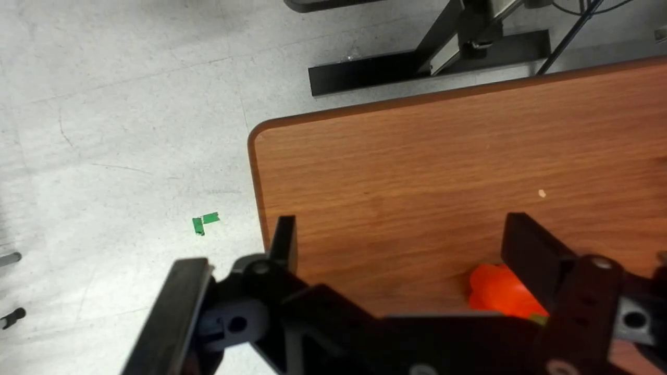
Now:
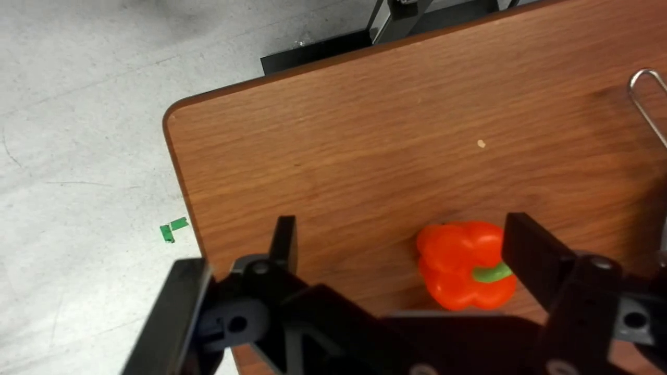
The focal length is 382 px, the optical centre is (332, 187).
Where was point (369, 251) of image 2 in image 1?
[423, 281]
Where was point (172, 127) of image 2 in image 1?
[259, 145]
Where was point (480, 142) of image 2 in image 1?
[541, 192]
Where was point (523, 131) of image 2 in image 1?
[584, 186]
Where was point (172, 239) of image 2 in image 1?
[202, 232]
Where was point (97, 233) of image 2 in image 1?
[133, 217]
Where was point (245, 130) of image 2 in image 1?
[323, 156]
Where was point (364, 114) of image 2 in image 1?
[434, 154]
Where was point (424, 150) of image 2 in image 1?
[487, 193]
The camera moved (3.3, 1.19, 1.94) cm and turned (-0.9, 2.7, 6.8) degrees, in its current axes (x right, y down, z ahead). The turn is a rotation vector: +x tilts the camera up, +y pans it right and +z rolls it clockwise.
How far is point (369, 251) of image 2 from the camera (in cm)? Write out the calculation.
In image 1: (423, 281)
Lens distortion: small
Corrected for the turn = (423, 281) rotated by (0.9, -2.7, -6.8) degrees = (414, 264)
Parallax in x = 414 - 369 = 45 px
Pixels from centre = 414 - 332 = 82 px
Depth = (focal length × move right - pixels from centre × move ahead) / parallax = (382 × 3.3 - 82 × 1.94) / 45 = (1260.6 - 159.08) / 45 = 1101.52 / 45 = 24.5 cm
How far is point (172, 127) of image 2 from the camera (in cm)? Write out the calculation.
In image 1: (259, 145)
Lens distortion: small
Corrected for the turn = (259, 145) rotated by (0.9, -2.7, -6.8) degrees = (235, 149)
Parallax in x = 235 - 172 = 63 px
Pixels from centre = 235 - 332 = -97 px
Depth = (focal length × move right - pixels from centre × move ahead) / parallax = (382 × 3.3 - (-97) × 1.94) / 63 = (1260.6 - (-188.18)) / 63 = 1448.78 / 63 = 23.0 cm
